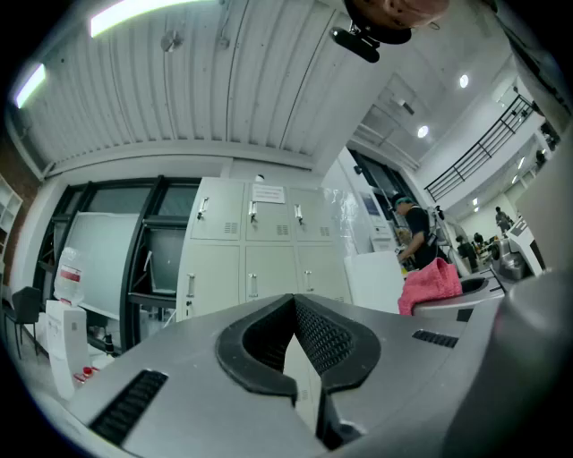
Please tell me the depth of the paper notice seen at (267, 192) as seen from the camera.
89.8cm

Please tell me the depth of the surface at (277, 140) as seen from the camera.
163.9cm

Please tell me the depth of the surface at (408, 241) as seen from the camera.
186.5cm

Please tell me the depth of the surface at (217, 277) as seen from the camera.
57.2cm

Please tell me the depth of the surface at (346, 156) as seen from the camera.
262.5cm

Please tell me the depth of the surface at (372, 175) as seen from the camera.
327.8cm

